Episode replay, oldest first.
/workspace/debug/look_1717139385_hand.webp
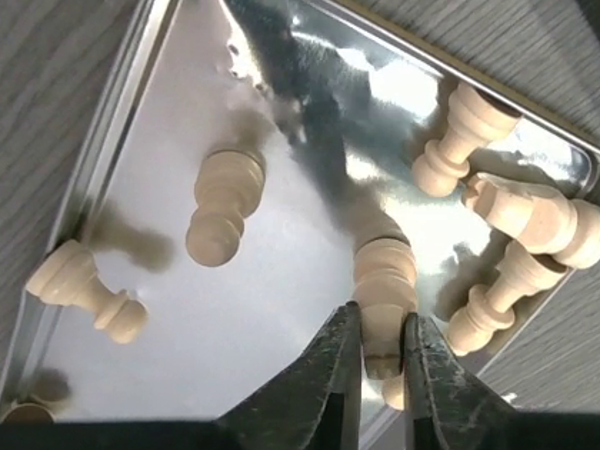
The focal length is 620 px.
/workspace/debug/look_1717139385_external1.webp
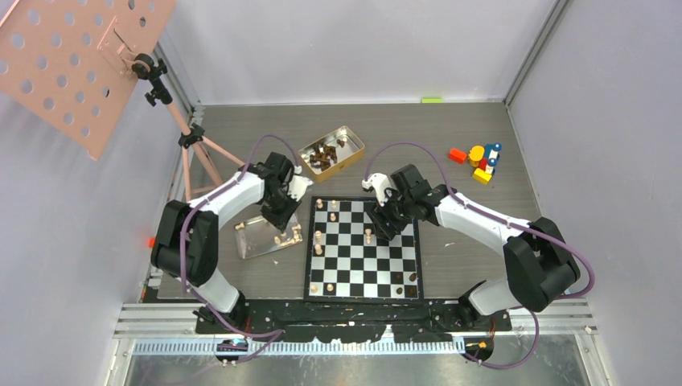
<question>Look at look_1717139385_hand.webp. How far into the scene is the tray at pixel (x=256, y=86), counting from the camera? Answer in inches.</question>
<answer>5.5</answer>
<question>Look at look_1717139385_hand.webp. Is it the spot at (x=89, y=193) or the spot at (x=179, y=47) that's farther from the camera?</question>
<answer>spot at (x=89, y=193)</answer>
